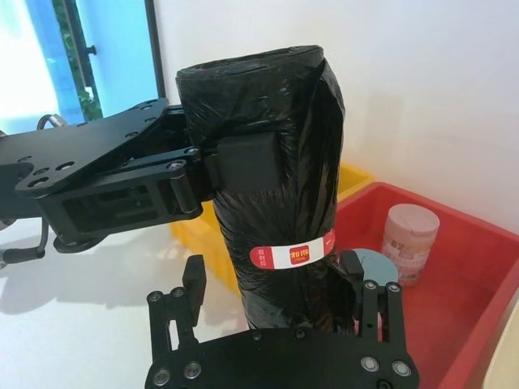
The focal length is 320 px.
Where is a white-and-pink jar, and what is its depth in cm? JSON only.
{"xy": [410, 239], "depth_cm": 30.8}
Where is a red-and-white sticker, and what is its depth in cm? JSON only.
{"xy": [294, 254], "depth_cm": 11.7}
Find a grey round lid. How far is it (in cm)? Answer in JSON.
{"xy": [375, 271], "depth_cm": 25.3}
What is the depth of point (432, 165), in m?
0.410
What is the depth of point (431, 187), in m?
0.421
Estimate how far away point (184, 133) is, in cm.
13.9
